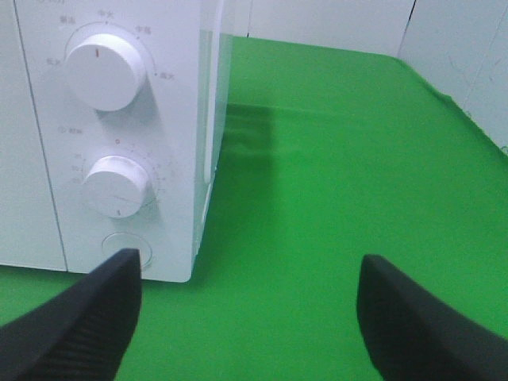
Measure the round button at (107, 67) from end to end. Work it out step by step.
Real span ~ 3.8 cm
Edges: (83, 100), (126, 42)
Span in the image = sqrt((126 - 83)**2 + (100 - 42)**2) = 72 px
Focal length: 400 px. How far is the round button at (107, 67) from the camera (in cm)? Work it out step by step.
Depth = focal length * real span / span in the image = 400 * 3.8 / 72 = 21.1 cm
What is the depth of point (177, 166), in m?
0.25
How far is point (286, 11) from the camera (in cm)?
96.5
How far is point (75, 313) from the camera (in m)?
0.08
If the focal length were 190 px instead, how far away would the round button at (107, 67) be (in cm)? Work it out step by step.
Depth = focal length * real span / span in the image = 190 * 3.8 / 72 = 10.0 cm
